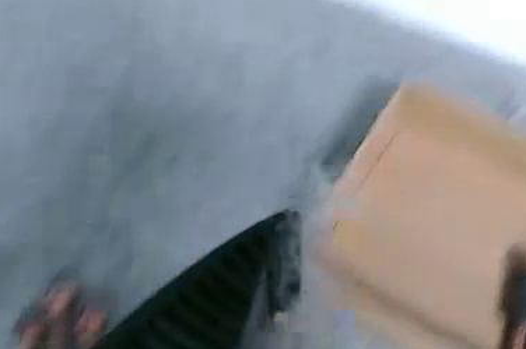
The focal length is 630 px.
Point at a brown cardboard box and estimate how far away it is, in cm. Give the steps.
Position in the image: (442, 191)
Endpoints: (408, 347), (517, 133)
Size in pixels = sqrt((517 - 408)^2 + (347 - 133)^2) = 240 px
Real size ≈ 15.2 cm
Distance from the camera = focal length * real size / size in pixels = 630 * 15.2 / 240 = 39.9 cm
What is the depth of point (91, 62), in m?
0.477
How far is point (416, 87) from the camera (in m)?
0.422
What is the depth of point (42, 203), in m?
0.408
